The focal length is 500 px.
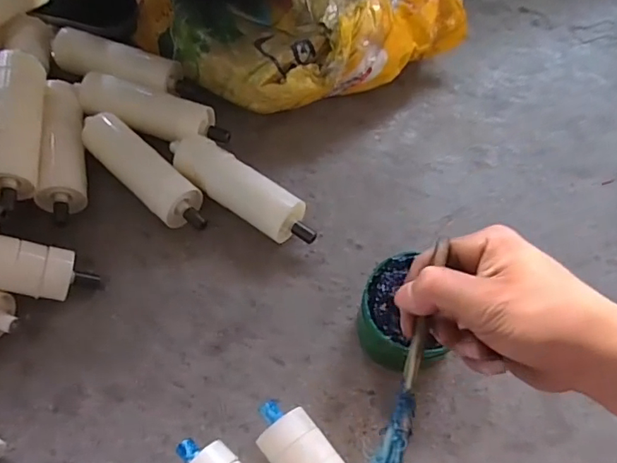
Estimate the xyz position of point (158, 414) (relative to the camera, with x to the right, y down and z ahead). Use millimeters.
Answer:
(-168, 204, 528)

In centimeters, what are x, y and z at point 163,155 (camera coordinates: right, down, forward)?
(-19.2, -9.7, 67.0)

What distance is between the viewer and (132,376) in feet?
1.79

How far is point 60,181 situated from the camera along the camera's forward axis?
0.63 m

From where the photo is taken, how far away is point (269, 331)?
594 mm

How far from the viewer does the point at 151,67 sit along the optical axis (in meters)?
0.74

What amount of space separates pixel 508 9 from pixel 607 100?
0.736 feet

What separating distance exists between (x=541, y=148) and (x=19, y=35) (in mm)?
798

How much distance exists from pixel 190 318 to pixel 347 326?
19.1 cm

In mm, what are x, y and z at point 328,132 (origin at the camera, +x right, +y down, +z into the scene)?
(27, -137, 742)

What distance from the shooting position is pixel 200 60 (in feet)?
2.42

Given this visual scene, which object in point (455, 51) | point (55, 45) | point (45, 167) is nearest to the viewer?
point (45, 167)

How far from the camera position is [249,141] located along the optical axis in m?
0.72

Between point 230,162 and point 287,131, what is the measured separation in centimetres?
12.2

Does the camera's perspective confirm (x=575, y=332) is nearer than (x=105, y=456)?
Yes

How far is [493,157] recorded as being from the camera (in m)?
0.74

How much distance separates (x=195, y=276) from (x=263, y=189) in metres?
0.14

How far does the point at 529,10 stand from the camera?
924mm

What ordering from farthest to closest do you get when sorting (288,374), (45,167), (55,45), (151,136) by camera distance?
(55,45) > (151,136) > (45,167) > (288,374)

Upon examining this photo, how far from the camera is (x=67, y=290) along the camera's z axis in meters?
0.57

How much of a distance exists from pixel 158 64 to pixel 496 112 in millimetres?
508

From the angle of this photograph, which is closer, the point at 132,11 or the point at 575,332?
the point at 575,332

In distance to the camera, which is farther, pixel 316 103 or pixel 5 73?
pixel 316 103
